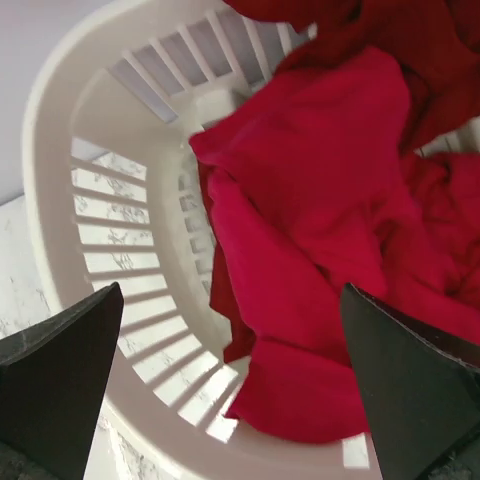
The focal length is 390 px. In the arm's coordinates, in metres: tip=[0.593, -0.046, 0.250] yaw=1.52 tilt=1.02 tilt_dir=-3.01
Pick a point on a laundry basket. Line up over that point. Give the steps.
Laundry basket: at (148, 72)
Where the gripper would land: (278, 293)
Gap right in the image ≈ -0.097 m
Gap up in the image ≈ 0.170 m
Image right, in the arm's axes = (cos(yaw), sin(yaw)) = (cos(1.52), sin(1.52)) = (0.051, 0.999)
Image up, in the arm's axes = (-sin(yaw), cos(yaw)) = (-0.999, 0.051)
Move = gap right × image right + gap up × image up = -0.097 × (0.051, 0.999) + 0.170 × (-0.999, 0.051) = (-0.175, -0.088) m
New position = tip + move = (0.593, -0.046) + (-0.175, -0.088) = (0.418, -0.134) m
Length of the move = √((-0.175)² + (-0.088)²) = 0.196 m
Lined up before the move (within 0.02 m)? 0.196 ≥ 0.02, so no
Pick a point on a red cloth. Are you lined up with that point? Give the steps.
Red cloth: at (317, 204)
Where the gripper would land: (278, 293)
Gap right in the image ≈ 0.028 m
Gap up in the image ≈ 0.054 m
Image right, in the arm's axes = (cos(yaw), sin(yaw)) = (cos(1.52), sin(1.52)) = (0.051, 0.999)
Image up, in the arm's axes = (-sin(yaw), cos(yaw)) = (-0.999, 0.051)
Move = gap right × image right + gap up × image up = 0.028 × (0.051, 0.999) + 0.054 × (-0.999, 0.051) = (-0.053, 0.031) m
New position = tip + move = (0.593, -0.046) + (-0.053, 0.031) = (0.540, -0.015) m
Length of the move = √((-0.053)² + 0.031²) = 0.061 m
Lined up (within 0.02 m)? 0.061 ≥ 0.02, so no
